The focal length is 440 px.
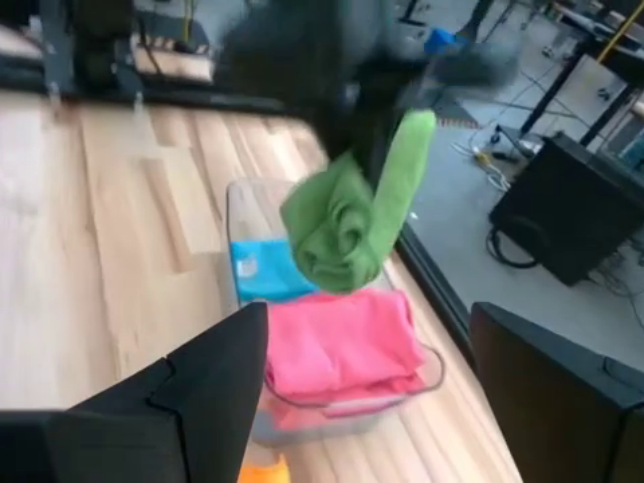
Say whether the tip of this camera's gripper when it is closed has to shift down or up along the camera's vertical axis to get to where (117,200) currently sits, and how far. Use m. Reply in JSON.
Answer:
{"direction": "up", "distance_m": 0.068}

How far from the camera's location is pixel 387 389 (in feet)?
1.196

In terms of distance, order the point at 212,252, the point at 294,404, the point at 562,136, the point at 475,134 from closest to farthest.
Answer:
the point at 294,404, the point at 212,252, the point at 562,136, the point at 475,134

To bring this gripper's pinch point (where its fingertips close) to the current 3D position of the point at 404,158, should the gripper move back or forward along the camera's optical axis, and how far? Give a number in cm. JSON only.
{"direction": "forward", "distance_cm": 15.1}

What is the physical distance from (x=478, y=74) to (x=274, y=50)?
0.319ft

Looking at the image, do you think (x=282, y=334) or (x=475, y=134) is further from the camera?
(x=475, y=134)

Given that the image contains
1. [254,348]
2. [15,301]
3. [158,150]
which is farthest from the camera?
[158,150]

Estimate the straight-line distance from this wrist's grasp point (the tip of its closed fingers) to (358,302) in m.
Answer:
0.296

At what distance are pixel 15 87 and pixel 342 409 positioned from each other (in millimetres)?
596

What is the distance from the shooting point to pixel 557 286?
226.2 centimetres

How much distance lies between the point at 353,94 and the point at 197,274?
31.3 cm

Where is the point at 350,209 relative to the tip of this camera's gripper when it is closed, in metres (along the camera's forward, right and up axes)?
(0.166, 0.005, 0.039)

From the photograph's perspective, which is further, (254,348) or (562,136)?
(562,136)

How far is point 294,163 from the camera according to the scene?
709mm

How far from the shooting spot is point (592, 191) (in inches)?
79.82

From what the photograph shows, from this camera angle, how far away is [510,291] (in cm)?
209.6

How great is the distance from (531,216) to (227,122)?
2.002 meters

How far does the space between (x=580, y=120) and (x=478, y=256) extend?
81.12 inches

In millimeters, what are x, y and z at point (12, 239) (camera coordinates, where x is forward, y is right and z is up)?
(441, -309, 2)

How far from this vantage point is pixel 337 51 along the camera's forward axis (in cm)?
21.0

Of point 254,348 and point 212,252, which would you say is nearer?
point 254,348

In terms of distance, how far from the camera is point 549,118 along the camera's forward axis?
3.441 metres

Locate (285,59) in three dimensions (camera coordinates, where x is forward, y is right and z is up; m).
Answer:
(0.194, -0.016, 0.081)

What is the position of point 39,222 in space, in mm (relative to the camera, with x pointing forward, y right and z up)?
(465, -298, 20)

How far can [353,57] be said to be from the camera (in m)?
0.223

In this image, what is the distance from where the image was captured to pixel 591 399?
6.4 cm

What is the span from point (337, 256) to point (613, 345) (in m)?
2.333
